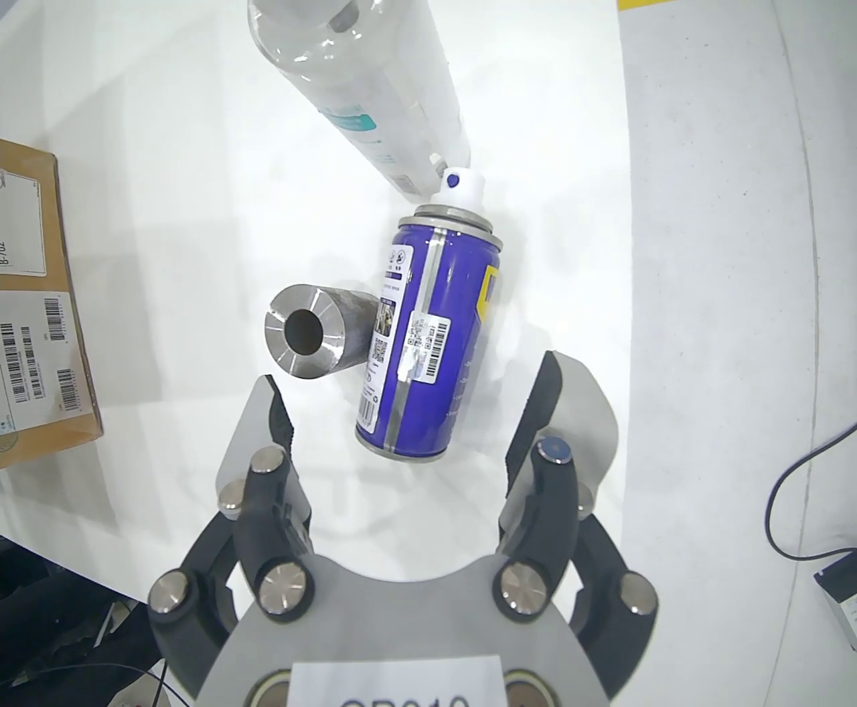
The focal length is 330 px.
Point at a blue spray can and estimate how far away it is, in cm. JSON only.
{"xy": [444, 254], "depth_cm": 11.5}
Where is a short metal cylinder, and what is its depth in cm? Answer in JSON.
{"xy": [335, 335], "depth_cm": 12.4}
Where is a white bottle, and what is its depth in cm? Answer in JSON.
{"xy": [370, 62], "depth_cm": 6.7}
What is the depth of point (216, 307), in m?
0.208
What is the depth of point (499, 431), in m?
0.167
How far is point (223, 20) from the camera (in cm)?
17.4
